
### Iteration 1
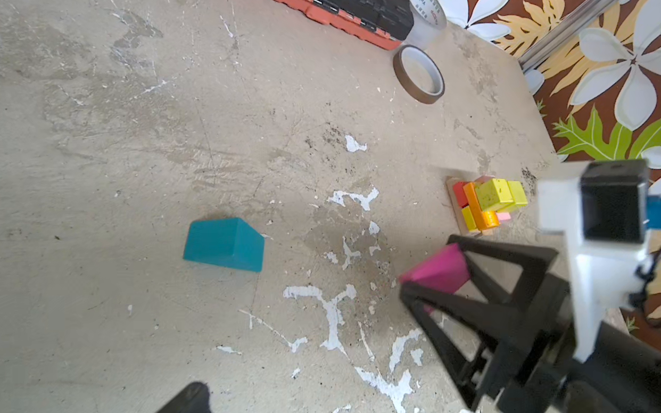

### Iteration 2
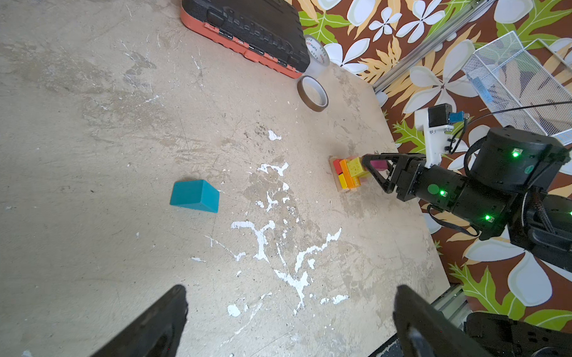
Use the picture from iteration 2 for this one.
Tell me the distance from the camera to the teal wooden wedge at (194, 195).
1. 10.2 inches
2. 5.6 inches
1
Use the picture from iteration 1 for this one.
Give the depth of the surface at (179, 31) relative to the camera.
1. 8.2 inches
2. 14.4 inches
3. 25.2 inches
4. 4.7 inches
2
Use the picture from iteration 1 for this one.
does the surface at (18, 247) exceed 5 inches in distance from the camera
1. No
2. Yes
2
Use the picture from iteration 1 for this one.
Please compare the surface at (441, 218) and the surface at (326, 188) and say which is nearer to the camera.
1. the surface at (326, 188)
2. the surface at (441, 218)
1
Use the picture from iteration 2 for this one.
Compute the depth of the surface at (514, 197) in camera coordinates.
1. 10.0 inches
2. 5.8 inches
1
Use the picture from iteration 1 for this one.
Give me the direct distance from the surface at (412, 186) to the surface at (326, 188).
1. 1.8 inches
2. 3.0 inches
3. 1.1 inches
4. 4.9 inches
4
